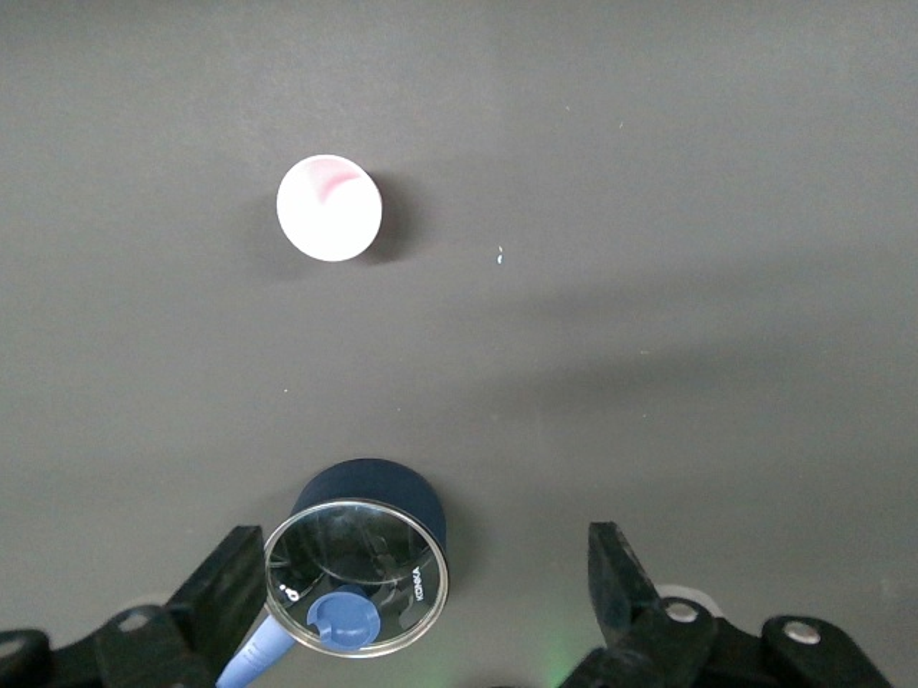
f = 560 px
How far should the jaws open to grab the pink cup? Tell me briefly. Edge to edge, the pink cup spans 7.8 centimeters.
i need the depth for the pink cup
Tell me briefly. From the lens, the pink cup is about 46.3 centimeters away.
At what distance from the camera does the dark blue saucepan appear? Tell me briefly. The camera is separated from the dark blue saucepan by 50.7 centimeters.
